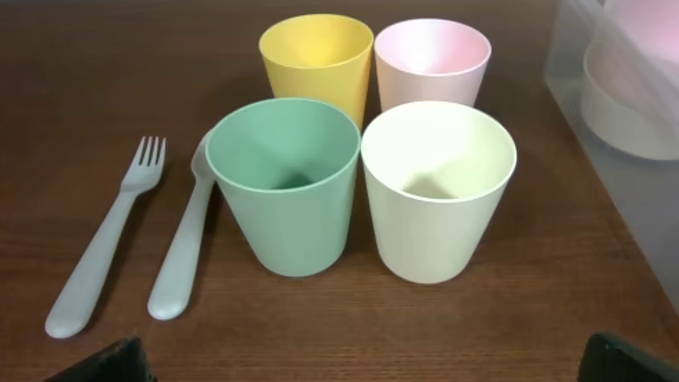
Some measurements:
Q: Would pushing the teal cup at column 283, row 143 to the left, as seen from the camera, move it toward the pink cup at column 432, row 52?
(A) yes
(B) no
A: B
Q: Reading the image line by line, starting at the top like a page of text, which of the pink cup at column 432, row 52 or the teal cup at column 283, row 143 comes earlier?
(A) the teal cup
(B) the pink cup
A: B
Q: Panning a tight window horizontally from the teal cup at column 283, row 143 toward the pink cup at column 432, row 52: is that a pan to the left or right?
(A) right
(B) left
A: A
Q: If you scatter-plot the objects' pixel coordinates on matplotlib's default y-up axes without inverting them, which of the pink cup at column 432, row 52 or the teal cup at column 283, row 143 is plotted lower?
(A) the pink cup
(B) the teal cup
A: A
